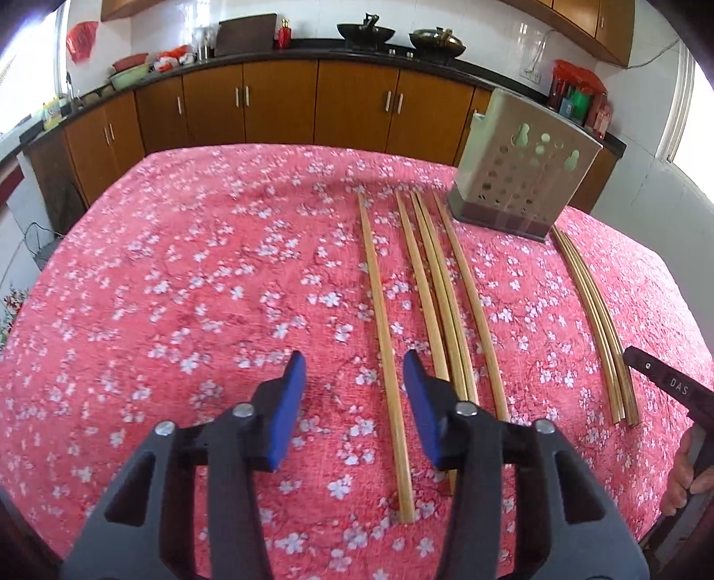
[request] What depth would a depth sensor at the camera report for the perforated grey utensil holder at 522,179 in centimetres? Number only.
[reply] 20.8
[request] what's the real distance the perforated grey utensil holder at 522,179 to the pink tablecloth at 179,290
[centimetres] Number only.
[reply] 30.2
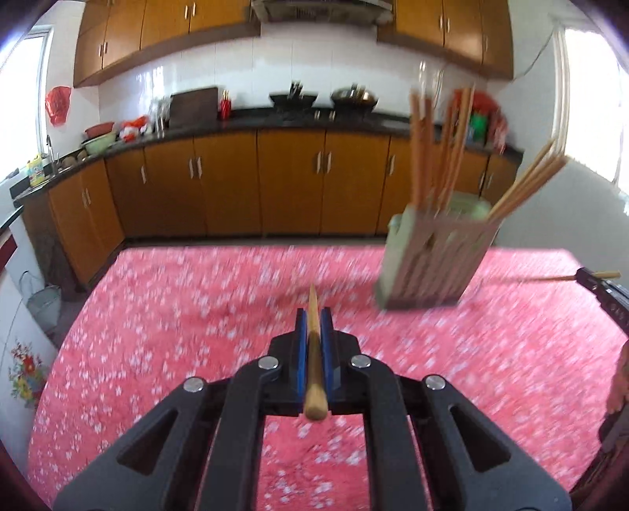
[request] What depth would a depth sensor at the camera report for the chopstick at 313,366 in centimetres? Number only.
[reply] 9.0
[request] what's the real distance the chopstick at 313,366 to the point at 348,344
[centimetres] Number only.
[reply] 1.7
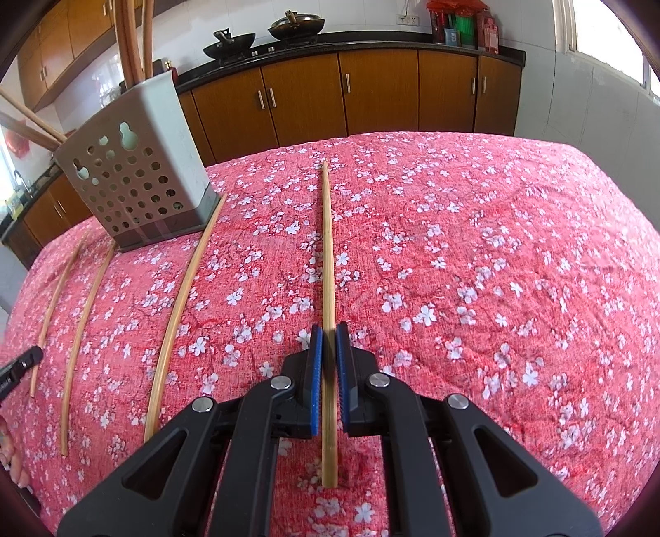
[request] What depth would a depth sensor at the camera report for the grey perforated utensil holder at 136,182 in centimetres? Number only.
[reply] 15.6
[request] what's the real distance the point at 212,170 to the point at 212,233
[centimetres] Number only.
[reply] 13.3
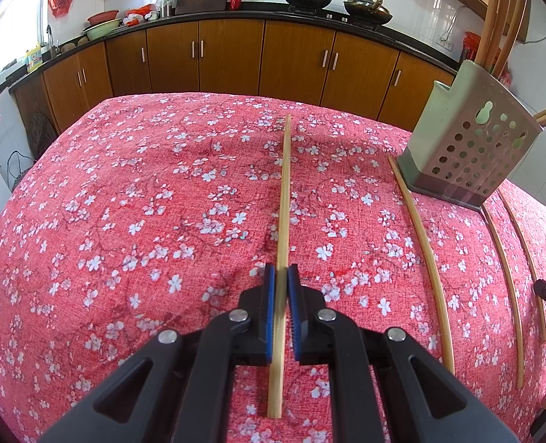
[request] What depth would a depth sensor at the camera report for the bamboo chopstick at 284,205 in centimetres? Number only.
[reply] 15.3
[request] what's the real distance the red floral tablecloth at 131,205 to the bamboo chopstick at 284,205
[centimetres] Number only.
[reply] 11.1
